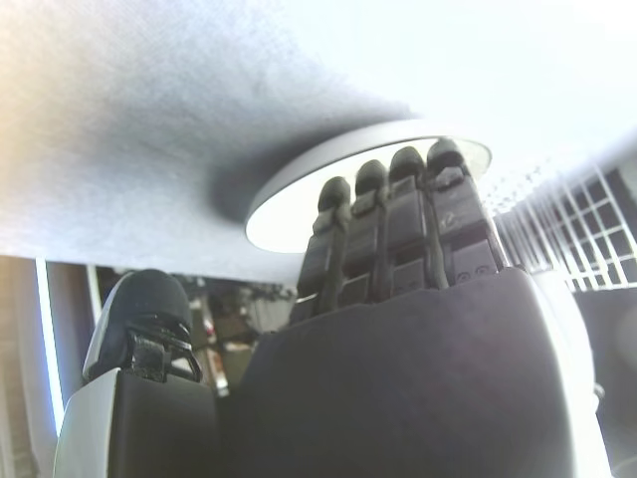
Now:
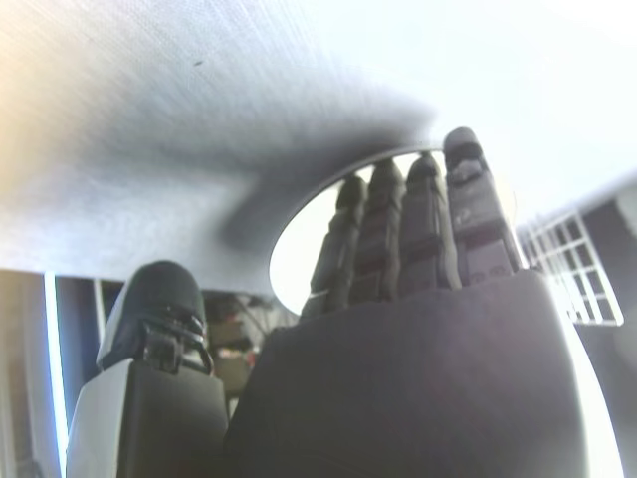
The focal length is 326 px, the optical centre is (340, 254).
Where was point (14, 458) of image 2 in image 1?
[11, 450]
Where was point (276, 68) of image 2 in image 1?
out of view
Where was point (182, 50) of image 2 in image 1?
out of view
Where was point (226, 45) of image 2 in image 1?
out of view
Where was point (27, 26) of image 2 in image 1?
out of view
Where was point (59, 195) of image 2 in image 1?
[11, 159]
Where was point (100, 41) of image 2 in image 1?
out of view
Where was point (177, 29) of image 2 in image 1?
out of view
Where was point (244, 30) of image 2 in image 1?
out of view
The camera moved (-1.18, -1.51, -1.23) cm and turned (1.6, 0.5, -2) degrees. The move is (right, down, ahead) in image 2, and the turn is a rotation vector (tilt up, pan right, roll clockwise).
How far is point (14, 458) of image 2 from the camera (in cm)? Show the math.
In image 1: (11, 450)
Lens distortion: too large to triangulate
Depth by eye ≈ 37.0 cm
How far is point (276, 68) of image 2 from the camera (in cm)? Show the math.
In image 1: out of view, so can't triangulate
Depth by eye ≈ 11.4 cm
